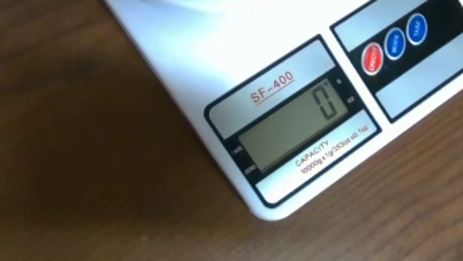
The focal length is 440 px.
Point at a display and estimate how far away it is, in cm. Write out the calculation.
Pixel: (313, 110)
Edges: (250, 154), (337, 95)
Size in pixels = √((337 - 250)² + (154 - 95)²) = 105 px
Real size ≈ 5.0 cm
Depth = focal length · real size / size in pixels = 440 · 5.0 / 105 = 21.0 cm
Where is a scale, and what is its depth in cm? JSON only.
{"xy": [305, 66], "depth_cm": 20.5}
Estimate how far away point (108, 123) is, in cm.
21.1
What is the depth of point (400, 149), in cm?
22.7
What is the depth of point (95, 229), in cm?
20.4
